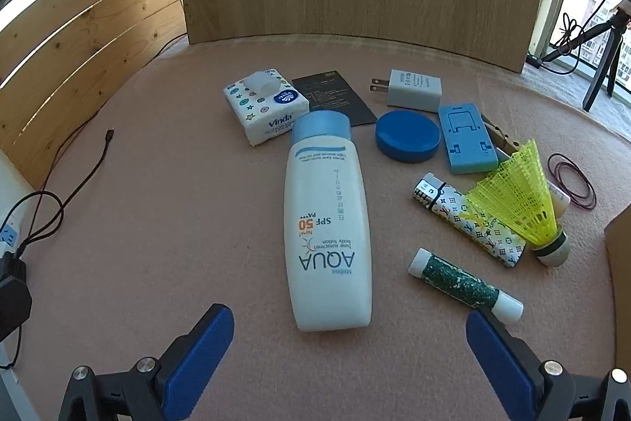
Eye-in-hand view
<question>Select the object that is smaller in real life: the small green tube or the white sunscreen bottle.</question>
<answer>the small green tube</answer>
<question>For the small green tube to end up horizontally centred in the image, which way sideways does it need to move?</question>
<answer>left</answer>
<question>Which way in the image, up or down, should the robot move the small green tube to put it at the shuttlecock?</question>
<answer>up</answer>
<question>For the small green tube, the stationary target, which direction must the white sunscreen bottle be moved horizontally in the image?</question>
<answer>right</answer>
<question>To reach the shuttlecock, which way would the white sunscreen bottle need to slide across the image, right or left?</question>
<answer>right</answer>
